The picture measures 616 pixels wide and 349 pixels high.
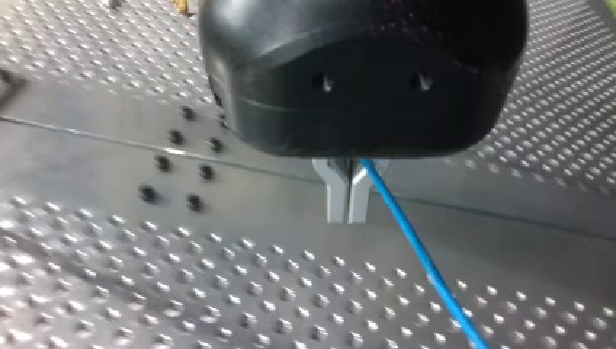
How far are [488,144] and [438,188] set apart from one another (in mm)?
90

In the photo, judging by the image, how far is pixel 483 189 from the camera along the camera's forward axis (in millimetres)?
357

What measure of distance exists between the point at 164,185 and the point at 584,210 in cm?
32.7

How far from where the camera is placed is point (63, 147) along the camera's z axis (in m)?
0.310

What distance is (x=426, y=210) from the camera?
32.9 centimetres

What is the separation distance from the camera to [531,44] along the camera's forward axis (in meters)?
0.575

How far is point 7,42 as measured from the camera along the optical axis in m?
0.383

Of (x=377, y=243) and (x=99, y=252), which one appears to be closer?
(x=99, y=252)

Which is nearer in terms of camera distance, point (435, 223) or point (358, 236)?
point (358, 236)

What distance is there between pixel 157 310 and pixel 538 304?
0.768 ft

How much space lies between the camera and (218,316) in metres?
0.244

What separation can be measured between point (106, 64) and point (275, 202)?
0.681 feet

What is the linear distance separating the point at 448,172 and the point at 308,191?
123 millimetres

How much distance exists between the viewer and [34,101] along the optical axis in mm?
337

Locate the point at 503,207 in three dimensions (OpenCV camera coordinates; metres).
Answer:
(0.150, 0.018, 0.346)

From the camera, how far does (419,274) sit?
0.287m

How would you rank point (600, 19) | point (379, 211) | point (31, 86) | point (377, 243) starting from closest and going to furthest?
point (377, 243), point (379, 211), point (31, 86), point (600, 19)

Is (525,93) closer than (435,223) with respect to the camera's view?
No

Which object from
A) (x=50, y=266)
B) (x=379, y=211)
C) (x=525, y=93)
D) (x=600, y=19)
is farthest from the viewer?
(x=600, y=19)

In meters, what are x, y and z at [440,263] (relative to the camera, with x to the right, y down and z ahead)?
(0.086, 0.053, 0.296)

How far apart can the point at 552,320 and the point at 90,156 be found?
0.324m

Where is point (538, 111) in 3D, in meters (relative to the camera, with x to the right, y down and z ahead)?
(0.234, -0.076, 0.458)

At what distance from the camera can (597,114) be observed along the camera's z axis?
477mm
